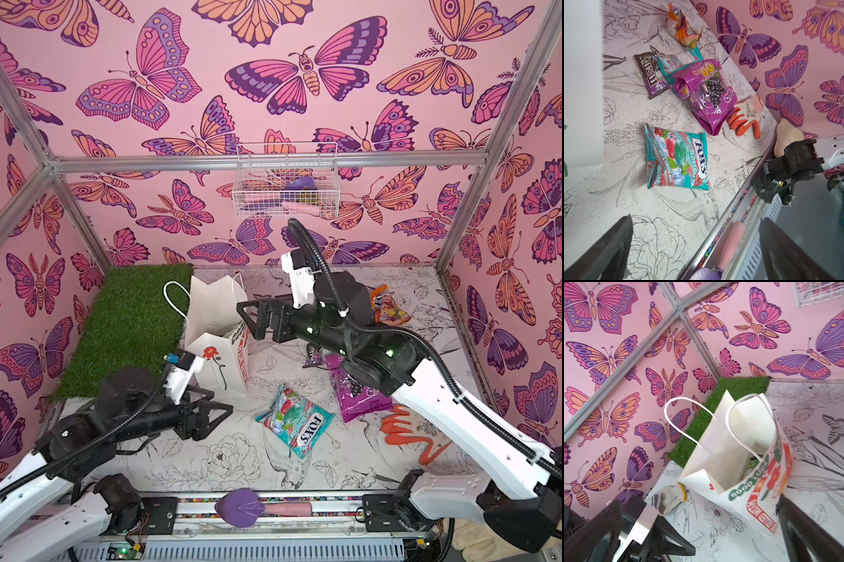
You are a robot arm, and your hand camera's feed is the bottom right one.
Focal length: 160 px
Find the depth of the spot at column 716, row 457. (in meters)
~0.352m
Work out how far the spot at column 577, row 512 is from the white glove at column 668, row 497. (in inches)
~13.4in
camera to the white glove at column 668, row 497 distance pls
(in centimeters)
~61.1cm
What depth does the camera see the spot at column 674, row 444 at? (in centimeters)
~81.8cm
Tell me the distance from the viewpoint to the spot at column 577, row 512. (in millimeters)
~585mm
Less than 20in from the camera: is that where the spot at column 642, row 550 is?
yes
